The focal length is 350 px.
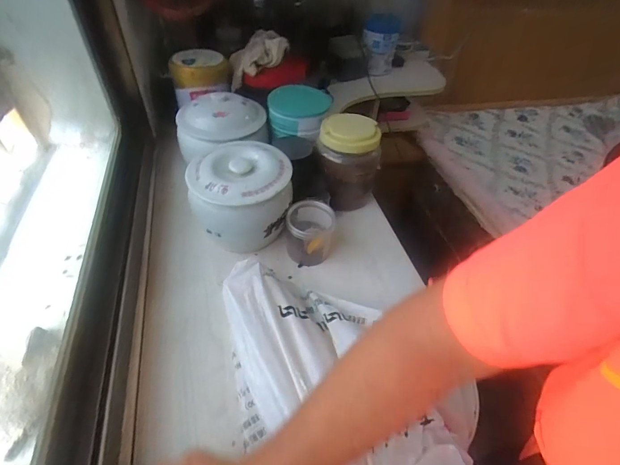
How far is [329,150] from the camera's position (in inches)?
25.58

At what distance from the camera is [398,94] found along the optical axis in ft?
3.768

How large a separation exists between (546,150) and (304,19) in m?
1.098

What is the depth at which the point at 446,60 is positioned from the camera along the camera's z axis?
1.385 meters

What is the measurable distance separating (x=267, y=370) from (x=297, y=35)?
94.2 cm

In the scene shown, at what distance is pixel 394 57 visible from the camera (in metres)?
1.207

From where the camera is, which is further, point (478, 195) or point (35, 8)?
point (478, 195)

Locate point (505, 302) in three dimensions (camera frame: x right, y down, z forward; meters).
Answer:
(0.129, 0.046, 0.229)

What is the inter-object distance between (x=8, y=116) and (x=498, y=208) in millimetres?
1331

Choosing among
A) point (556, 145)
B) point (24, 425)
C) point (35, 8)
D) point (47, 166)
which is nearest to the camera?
point (24, 425)

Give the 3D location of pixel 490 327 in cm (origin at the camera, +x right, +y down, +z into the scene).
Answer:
(12.1, 6.4, 23.4)

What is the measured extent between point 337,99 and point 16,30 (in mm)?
756

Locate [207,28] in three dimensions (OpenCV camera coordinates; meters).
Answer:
(-0.236, -0.468, 0.800)

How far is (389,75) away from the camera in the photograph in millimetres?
1201

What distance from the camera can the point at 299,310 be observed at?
1.640 feet

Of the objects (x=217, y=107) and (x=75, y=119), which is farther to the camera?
(x=75, y=119)

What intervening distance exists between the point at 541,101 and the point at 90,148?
1928mm

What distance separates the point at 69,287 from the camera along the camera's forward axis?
1.744ft

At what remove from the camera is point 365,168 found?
26.00 inches

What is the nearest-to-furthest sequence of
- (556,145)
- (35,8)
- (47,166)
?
(35,8) < (47,166) < (556,145)

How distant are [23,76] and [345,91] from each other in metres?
0.803

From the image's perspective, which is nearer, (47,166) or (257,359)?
(257,359)

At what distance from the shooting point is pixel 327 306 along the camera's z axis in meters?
0.512
